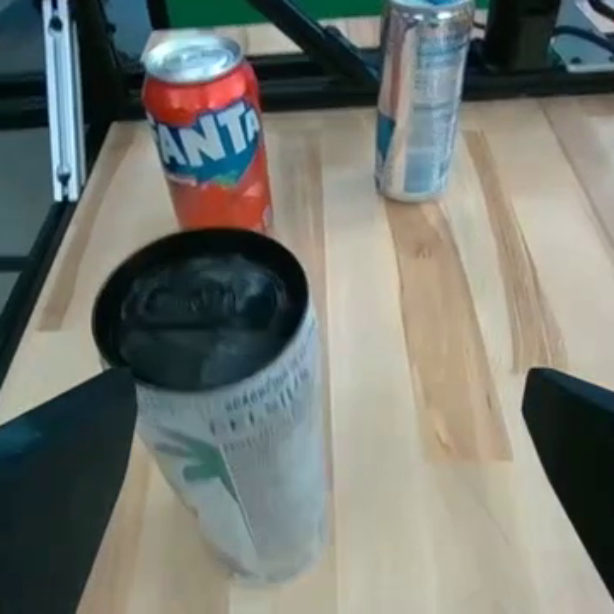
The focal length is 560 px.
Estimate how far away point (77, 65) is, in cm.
42.9
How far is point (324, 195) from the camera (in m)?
0.406
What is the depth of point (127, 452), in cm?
10.1
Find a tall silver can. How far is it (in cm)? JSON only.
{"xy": [406, 135], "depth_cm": 35.2}
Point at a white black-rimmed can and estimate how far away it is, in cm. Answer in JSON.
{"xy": [229, 434], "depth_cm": 13.4}
